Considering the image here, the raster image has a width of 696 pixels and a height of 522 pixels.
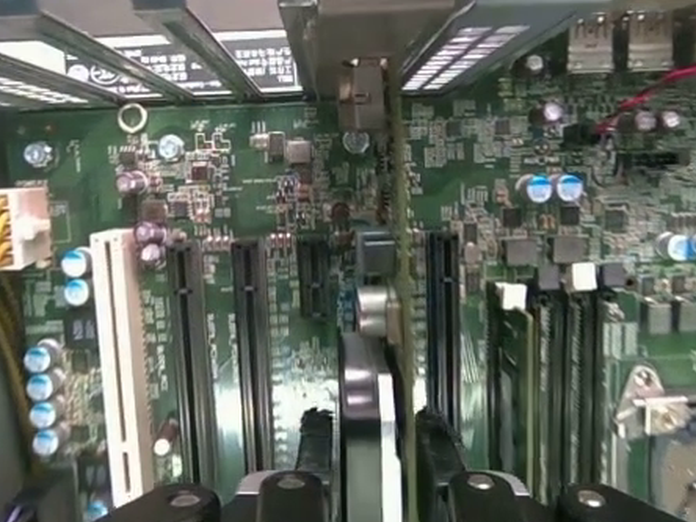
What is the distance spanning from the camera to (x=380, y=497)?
4.41 inches

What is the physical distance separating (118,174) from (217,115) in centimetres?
3.5

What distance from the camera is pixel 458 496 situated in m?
0.101

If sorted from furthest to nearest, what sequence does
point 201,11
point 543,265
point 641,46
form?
point 543,265 > point 641,46 > point 201,11

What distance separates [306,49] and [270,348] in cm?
11.1

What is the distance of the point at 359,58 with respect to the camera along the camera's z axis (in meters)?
0.124

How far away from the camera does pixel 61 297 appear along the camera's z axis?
19.8cm

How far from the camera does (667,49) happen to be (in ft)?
0.586

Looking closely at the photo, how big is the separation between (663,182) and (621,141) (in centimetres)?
2.0

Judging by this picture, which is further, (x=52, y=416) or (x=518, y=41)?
(x=52, y=416)

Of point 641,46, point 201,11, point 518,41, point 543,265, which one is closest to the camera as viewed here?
point 201,11

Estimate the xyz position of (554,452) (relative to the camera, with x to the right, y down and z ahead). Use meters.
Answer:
(0.069, 0.064, 0.210)

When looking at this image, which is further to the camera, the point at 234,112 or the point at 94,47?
the point at 234,112

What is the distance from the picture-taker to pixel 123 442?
0.194 meters

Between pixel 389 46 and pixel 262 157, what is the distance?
8.9cm

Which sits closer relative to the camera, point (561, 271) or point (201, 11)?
point (201, 11)

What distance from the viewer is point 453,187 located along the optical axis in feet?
0.651

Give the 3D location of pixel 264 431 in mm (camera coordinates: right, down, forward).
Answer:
(-28, 57, 206)

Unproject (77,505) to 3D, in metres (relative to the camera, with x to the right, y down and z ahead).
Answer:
(-0.089, 0.081, 0.204)

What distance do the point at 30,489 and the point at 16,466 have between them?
0.012 metres

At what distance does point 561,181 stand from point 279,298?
0.316 ft

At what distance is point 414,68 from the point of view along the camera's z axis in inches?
5.53

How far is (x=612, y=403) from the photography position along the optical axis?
0.687ft
